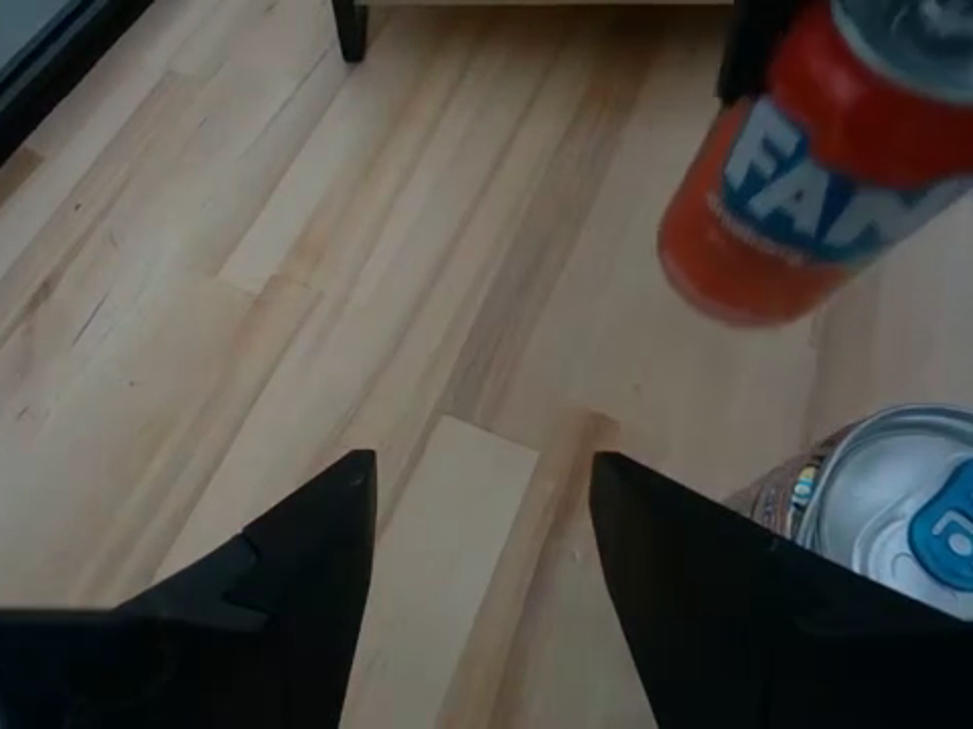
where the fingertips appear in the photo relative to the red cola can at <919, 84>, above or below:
Below.
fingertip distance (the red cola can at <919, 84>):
0.123m.
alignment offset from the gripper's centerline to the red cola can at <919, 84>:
0.091m right, then 0.065m up.
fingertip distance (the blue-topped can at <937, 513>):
0.078m.
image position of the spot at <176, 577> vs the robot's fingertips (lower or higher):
Lower.
